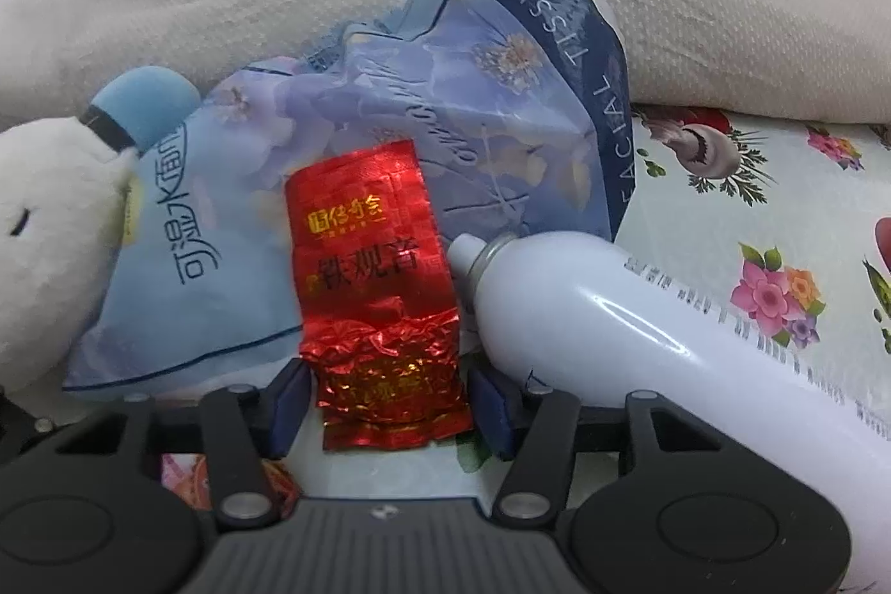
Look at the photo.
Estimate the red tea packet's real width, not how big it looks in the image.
1.9 in or so.
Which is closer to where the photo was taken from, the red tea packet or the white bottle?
That would be the white bottle.
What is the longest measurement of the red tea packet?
Around 4.1 in, longest side.
